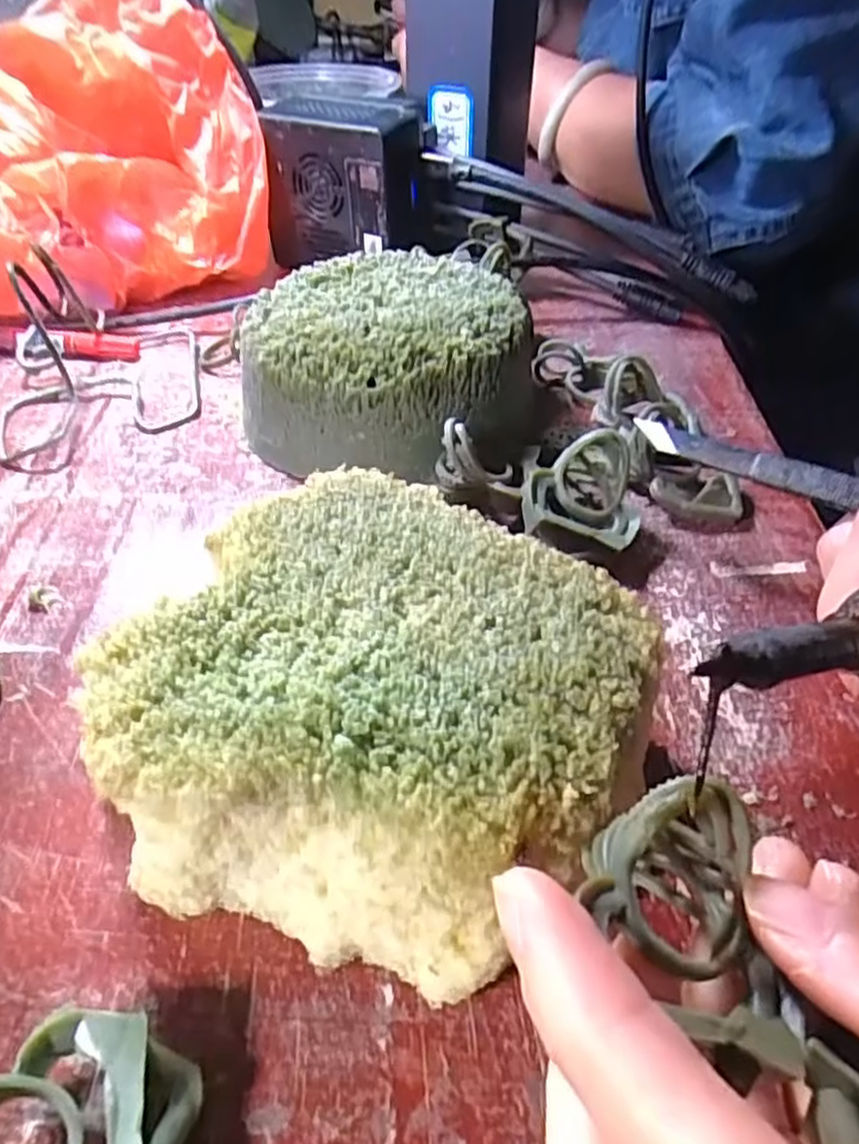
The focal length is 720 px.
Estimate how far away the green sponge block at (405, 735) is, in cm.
15.6
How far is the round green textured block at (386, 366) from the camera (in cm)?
26.6
